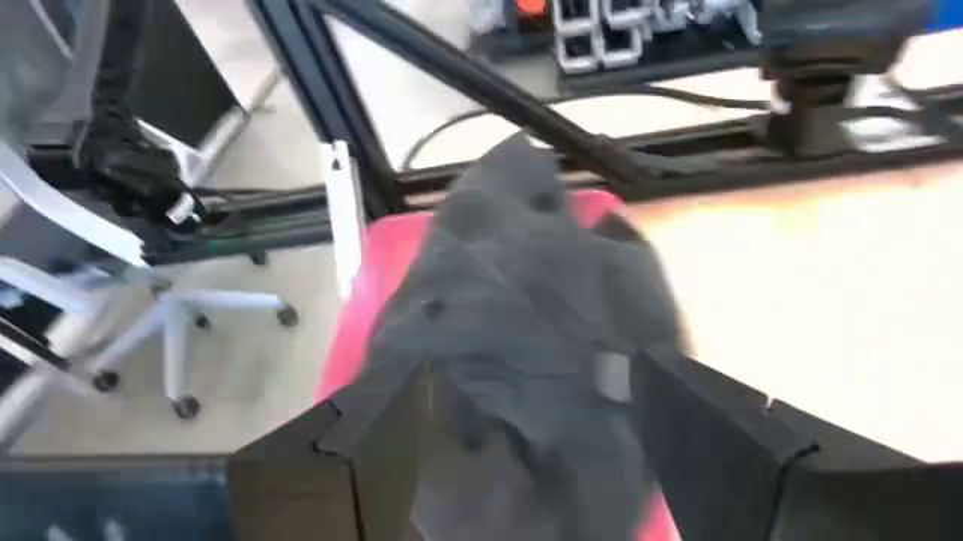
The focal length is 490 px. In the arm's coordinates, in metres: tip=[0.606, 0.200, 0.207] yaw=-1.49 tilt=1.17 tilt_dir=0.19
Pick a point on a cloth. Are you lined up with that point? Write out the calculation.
Cloth: pixel (530, 302)
Going straight down, the gripper lands at: (579, 499)
Offset right in the picture ≈ -0.004 m
Offset up in the picture ≈ 0.048 m
Picture right, in the arm's axes = (cos(yaw), sin(yaw)) = (cos(-1.49), sin(-1.49)) = (0.081, -0.997)
Picture up, in the arm's axes = (-sin(yaw), cos(yaw)) = (0.997, 0.081)
Move = offset right · picture right + offset up · picture up = -0.004 · (0.081, -0.997) + 0.048 · (0.997, 0.081) = (0.048, 0.008) m
Target = tip + move = (0.606, 0.200) + (0.048, 0.008) = (0.654, 0.208) m
Distance to move = √(0.048² + 0.008²) = 0.049 m
Lined up (within 0.02 m)? 0.049 ≥ 0.02, so no
